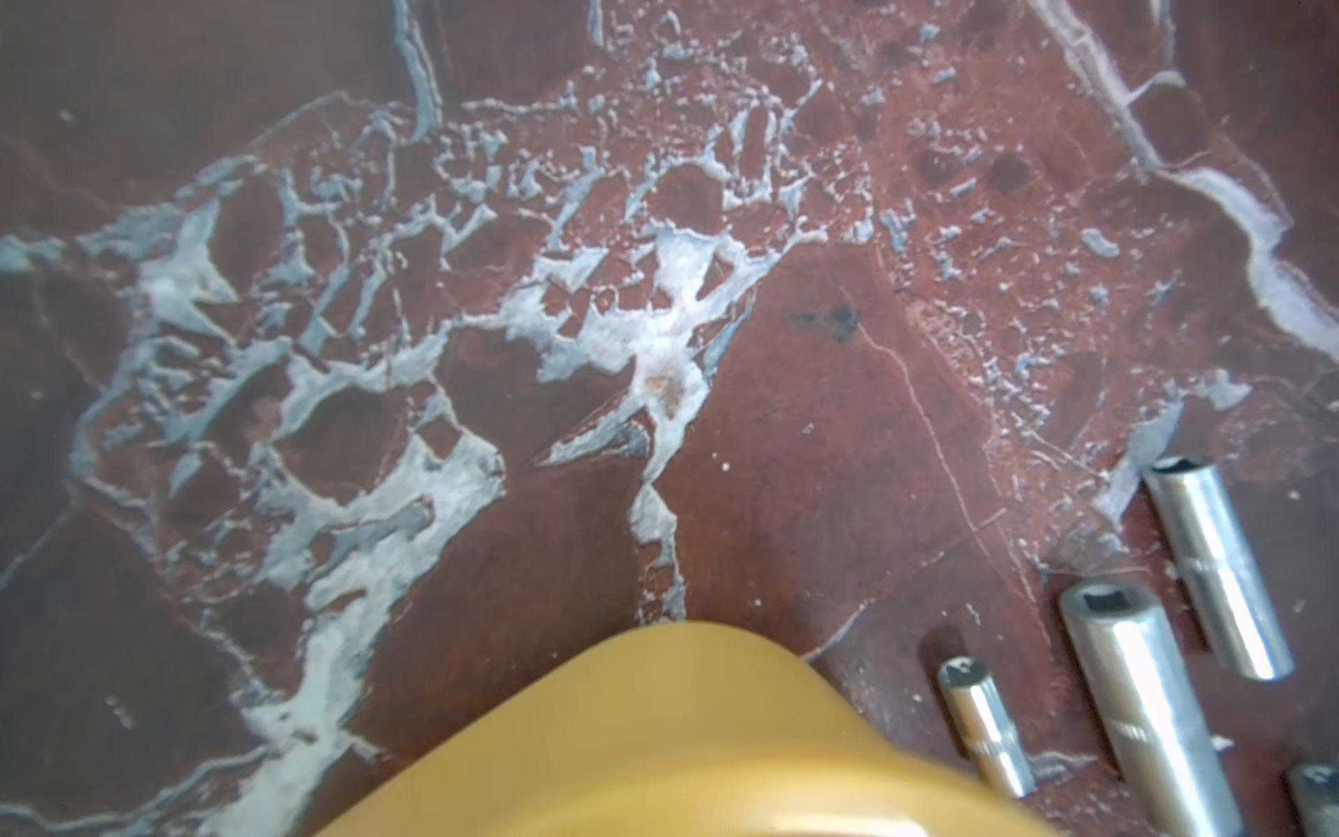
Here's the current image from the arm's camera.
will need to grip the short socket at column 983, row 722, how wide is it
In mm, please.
Probably around 11 mm.
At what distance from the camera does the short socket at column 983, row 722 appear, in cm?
That's 9.9 cm.
